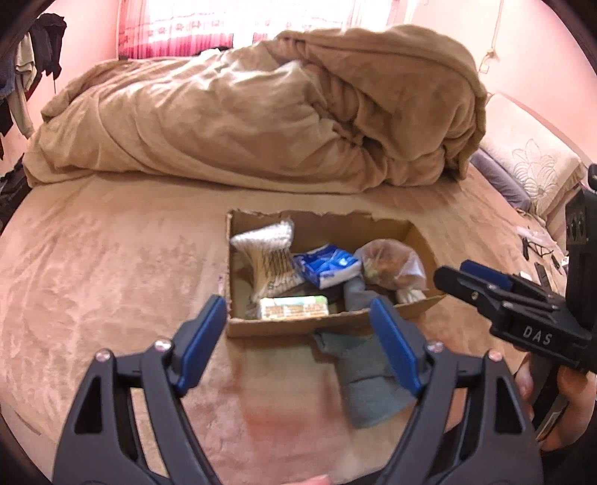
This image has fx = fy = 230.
The estimated depth of the bed located at <112, 269> from the camera is 23.1 centimetres.
Behind the surface at <473, 300>, at a greater camera distance, sits the tissue pack located at <295, 308>, by 8.2 centimetres.
Along the camera's viewing axis, the surface at <338, 111> is 37.7 centimetres out.
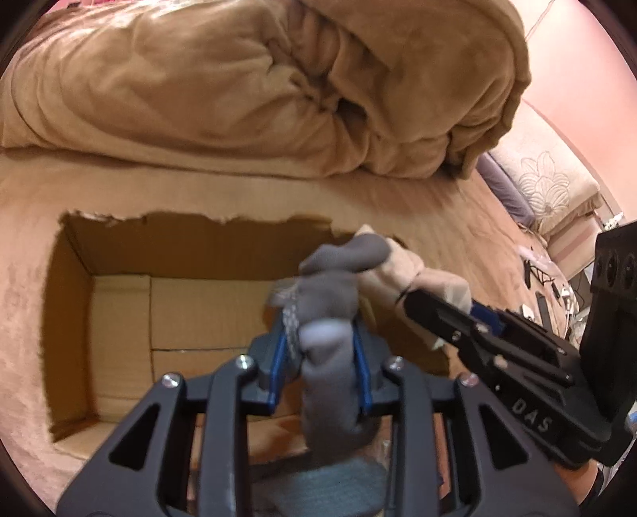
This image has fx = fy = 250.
The estimated depth of the open cardboard box located at <120, 310> from the camera is 12.7 centimetres.
Behind the white sock located at <402, 267>, at a greater camera distance, sits the bunched tan duvet located at <279, 88>, by 7.8 centimetres.
Along the camera's viewing axis, the grey rolled sock located at <331, 302> is 9.2 centimetres out.
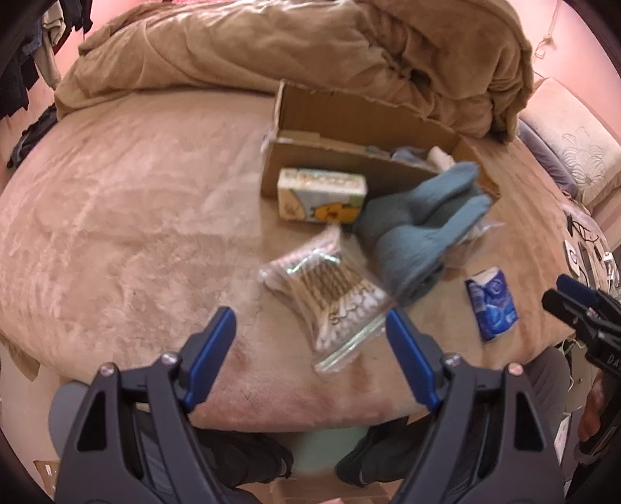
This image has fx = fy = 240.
The estimated depth of the small printed carton located at <320, 196> from the camera is 16.8 centimetres.
Behind the surface at <473, 344>, at a greater camera distance, sits the heaped tan duvet located at <311, 50>, by 10.4 centimetres.
Along the camera's viewing axis, the blue tissue pack located at <491, 304> is 18.5 centimetres out.
